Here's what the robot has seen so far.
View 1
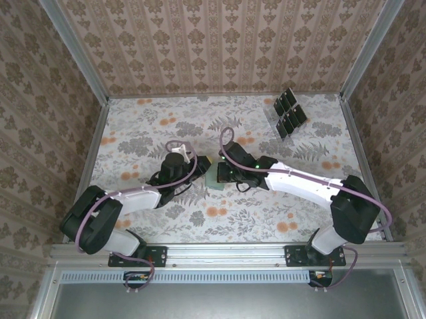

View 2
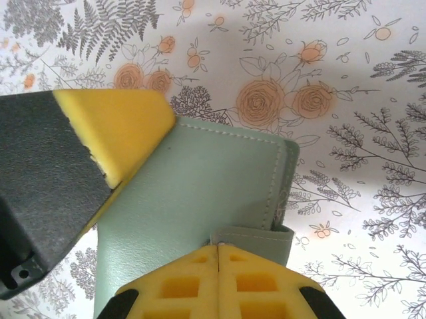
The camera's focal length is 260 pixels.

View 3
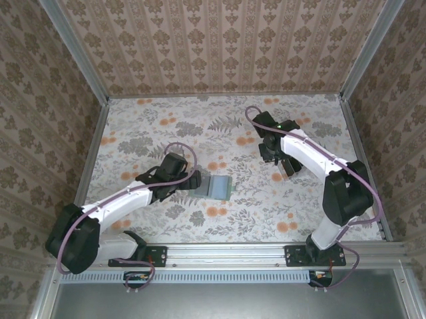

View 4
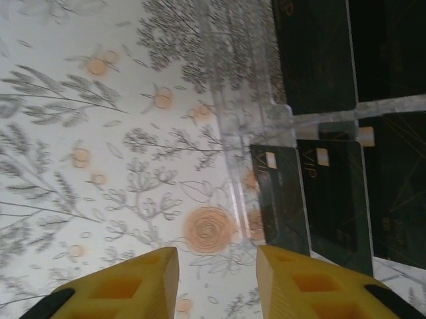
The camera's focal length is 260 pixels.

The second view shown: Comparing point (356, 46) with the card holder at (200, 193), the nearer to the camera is the card holder at (200, 193).
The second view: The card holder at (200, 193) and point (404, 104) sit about 15.9 centimeters from each other.
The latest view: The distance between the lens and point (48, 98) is 16.7 centimeters.
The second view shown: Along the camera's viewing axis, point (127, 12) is 28.5 centimeters out.
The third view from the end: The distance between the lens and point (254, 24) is 22.2 centimeters.
